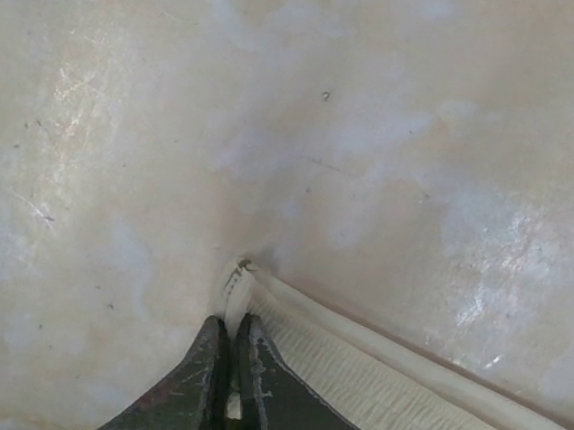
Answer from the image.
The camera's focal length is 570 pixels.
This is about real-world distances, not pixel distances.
How much distance lies between the spot at pixel (107, 25) and the spot at pixel (518, 338), point to point? Answer: approximately 12.7 cm
Under 6 cm from the camera, the spot at pixel (334, 106)? Answer: no
Hey, which is nearer the camera, the spot at pixel (107, 25) or the spot at pixel (153, 422)? Answer: the spot at pixel (153, 422)
Need the farther of the spot at pixel (518, 407) and the spot at pixel (256, 370) from the camera. Answer: the spot at pixel (518, 407)
Tell me the distance from the viewpoint to the spot at pixel (24, 429). Answer: approximately 16.5 cm
What's the distance between the spot at pixel (153, 422) and the spot at pixel (256, 370)? Answer: approximately 2.8 cm
Compute the depth of the spot at pixel (518, 338) in camera coordinates. Answer: approximately 14.5 cm
Between the spot at pixel (334, 106) and the spot at pixel (24, 429), what's the distance? Answer: approximately 13.4 cm
